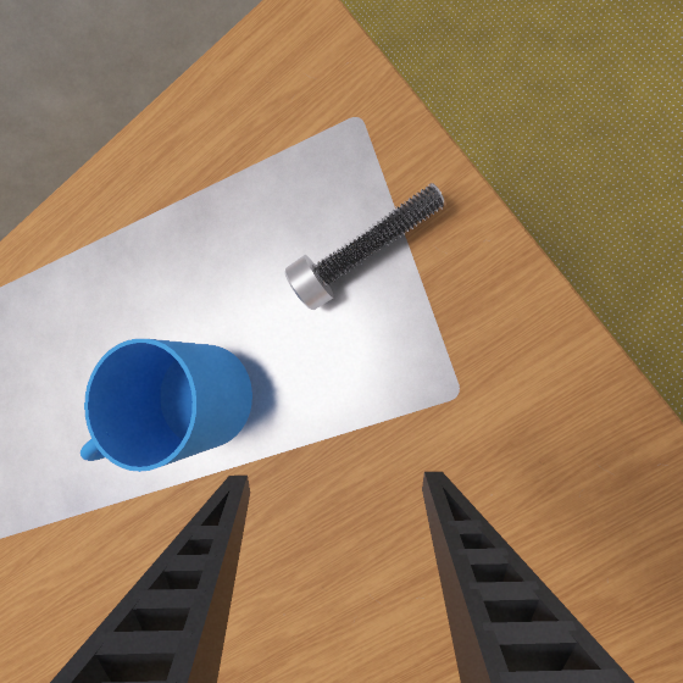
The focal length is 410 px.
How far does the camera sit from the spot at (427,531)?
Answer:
Around 29.2cm.
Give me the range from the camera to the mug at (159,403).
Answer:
Its depth is about 34.5cm.
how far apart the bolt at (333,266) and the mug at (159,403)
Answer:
About 18.9cm.
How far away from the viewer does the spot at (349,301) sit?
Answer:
Roughly 31.5cm from the viewpoint.
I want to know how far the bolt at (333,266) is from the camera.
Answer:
I'd estimate 29.3cm.
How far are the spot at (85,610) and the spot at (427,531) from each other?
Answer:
Around 30.9cm.
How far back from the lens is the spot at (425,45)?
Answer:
93.2cm from the camera.
